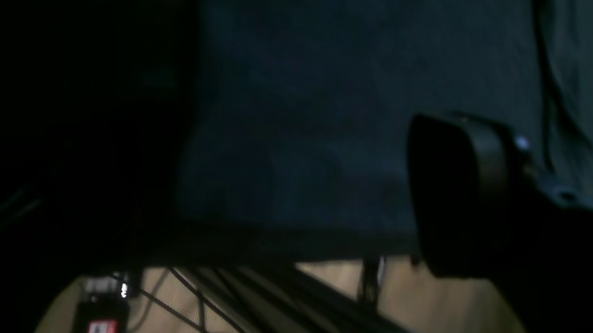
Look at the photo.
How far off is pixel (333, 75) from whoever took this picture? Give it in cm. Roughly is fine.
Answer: In camera coordinates, pixel (333, 75) has a depth of 16cm.
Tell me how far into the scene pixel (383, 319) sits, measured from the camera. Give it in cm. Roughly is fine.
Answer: The distance from the camera to pixel (383, 319) is 33cm.
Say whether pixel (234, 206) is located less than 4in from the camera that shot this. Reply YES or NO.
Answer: NO.
